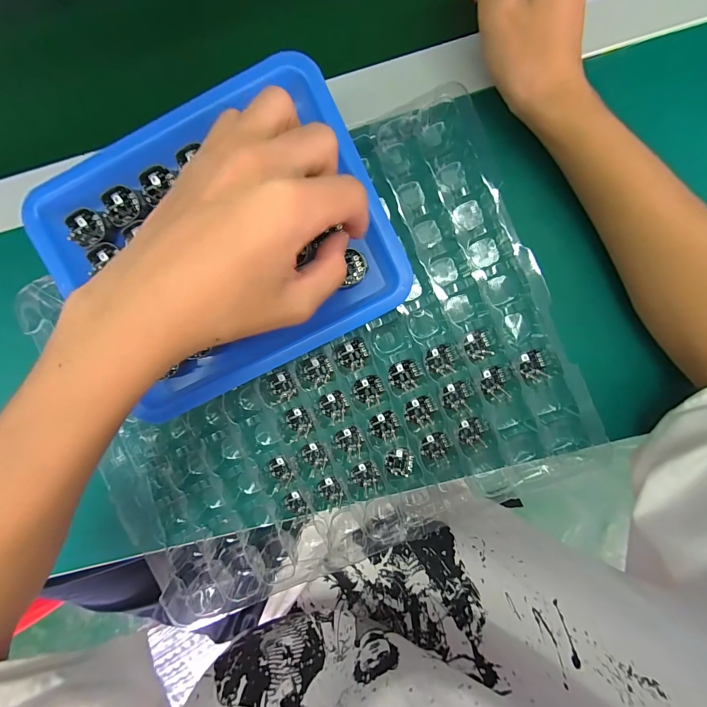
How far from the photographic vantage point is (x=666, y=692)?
5.27 inches

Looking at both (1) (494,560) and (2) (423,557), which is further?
(2) (423,557)

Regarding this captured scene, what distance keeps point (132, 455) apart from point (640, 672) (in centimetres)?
34.0

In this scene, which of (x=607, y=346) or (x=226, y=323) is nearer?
(x=226, y=323)

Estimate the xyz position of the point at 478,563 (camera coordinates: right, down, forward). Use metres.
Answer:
(0.085, 0.142, 0.221)

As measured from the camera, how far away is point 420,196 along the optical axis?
25.5 centimetres

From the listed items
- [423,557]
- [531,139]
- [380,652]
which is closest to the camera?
[380,652]

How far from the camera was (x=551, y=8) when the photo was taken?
7.41 inches

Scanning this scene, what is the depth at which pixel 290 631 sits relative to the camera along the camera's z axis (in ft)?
0.88

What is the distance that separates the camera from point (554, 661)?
0.17 m

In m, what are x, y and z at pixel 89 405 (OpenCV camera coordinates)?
(-0.107, 0.021, 0.132)

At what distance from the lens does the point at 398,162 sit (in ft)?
0.84

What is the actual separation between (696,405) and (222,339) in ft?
0.96

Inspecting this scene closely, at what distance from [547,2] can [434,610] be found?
16.07 inches

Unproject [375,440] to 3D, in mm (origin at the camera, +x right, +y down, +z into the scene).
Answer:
(18, 72, 270)

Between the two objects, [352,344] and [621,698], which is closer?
[621,698]

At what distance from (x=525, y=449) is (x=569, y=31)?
0.935 feet

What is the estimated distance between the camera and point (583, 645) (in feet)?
0.53

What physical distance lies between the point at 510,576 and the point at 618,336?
0.20 m

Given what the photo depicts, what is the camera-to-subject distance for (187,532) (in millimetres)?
271

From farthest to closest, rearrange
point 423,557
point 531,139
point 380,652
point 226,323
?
point 423,557 > point 531,139 > point 380,652 > point 226,323

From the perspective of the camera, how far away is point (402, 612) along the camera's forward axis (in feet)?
0.90

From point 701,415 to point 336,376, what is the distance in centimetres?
24.4
